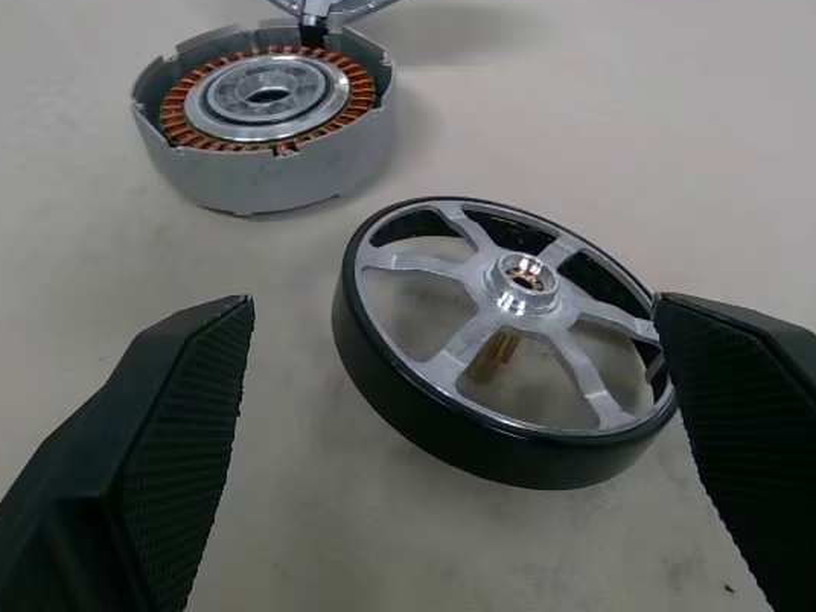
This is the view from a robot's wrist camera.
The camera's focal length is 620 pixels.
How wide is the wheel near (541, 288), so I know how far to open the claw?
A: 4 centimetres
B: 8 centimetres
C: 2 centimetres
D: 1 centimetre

B

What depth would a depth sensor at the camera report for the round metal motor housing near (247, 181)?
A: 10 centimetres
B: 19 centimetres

B

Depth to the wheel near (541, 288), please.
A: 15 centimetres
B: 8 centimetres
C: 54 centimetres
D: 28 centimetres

A

